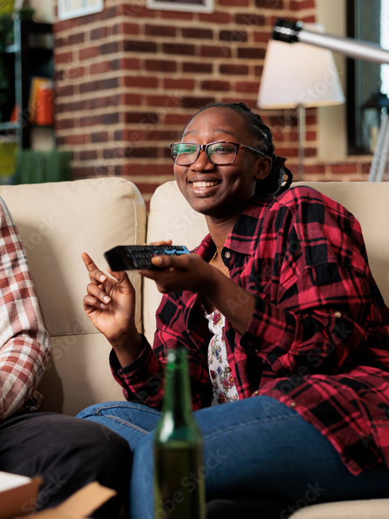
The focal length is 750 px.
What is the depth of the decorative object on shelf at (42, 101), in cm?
365.2
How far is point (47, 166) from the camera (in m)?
3.46
